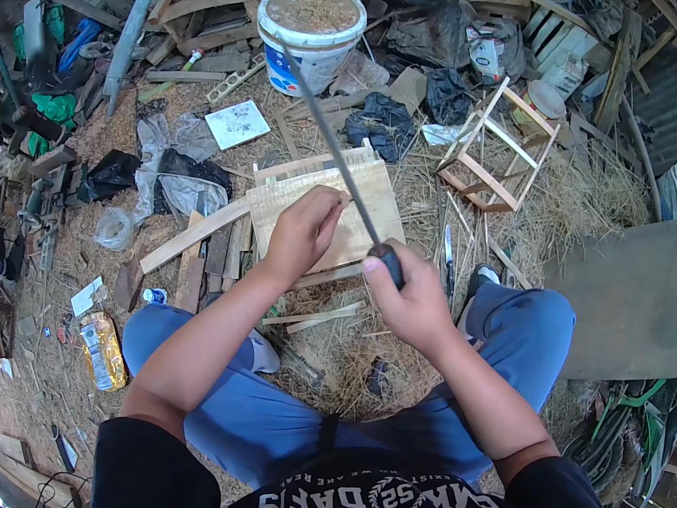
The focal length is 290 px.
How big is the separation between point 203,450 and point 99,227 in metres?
0.83

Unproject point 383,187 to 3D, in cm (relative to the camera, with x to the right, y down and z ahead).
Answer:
(8.9, -13.4, 57.0)

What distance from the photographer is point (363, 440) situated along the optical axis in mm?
413

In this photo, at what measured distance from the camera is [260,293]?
358 millimetres

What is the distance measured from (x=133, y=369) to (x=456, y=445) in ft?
1.68

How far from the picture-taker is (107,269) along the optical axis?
79.4 centimetres

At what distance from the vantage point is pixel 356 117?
2.824ft

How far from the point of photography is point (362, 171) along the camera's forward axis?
575 millimetres

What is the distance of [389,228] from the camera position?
0.57 m

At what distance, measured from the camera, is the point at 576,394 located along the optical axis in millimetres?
837

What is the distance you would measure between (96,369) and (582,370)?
173.9 centimetres

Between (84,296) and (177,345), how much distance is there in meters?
0.89

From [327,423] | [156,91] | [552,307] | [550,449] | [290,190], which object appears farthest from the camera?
[156,91]

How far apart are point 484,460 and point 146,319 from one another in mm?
585

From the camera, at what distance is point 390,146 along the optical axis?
88.5 centimetres

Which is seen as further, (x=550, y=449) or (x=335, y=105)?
(x=335, y=105)

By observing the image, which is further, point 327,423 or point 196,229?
point 196,229

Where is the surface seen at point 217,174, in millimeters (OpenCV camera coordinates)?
(-373, -246, 823)

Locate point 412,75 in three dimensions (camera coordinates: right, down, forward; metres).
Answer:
(0.262, -0.650, 0.888)

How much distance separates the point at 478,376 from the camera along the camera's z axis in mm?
285

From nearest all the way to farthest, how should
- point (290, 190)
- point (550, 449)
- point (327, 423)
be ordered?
1. point (550, 449)
2. point (327, 423)
3. point (290, 190)

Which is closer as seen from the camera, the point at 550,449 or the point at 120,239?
the point at 550,449

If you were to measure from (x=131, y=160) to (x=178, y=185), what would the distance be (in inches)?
9.52
